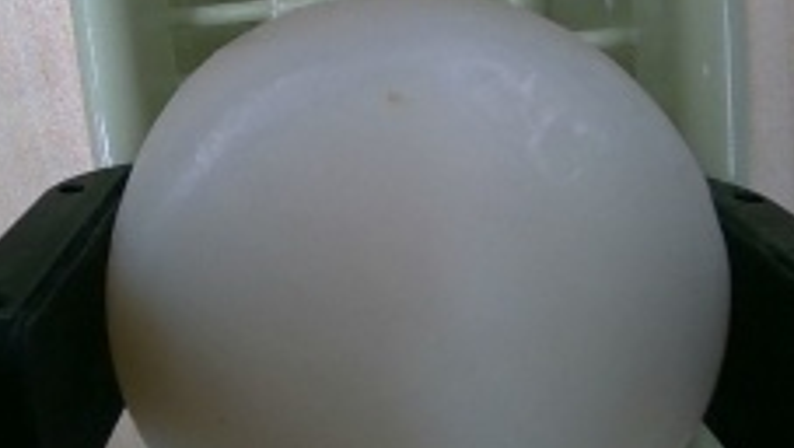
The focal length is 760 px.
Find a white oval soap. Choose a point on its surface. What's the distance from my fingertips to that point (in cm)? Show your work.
Where the fingertips would meet: at (380, 215), depth ~ 11.2 cm
White oval soap: at (421, 271), depth ~ 6.9 cm
Ahead = object depth - fingertip depth = 6.9 - 11.2 = -4.3 cm
Right of the fingertips ~ 0.0 cm
Down from the fingertips ~ 0.2 cm
Straight-line distance = sqrt(ahead**2 + right**2 + down**2) = sqrt((-4.3)**2 + 0.0**2 + 0.2**2) = 4.3 cm
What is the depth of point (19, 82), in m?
0.13
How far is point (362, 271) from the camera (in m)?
0.07
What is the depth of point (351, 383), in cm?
7.1
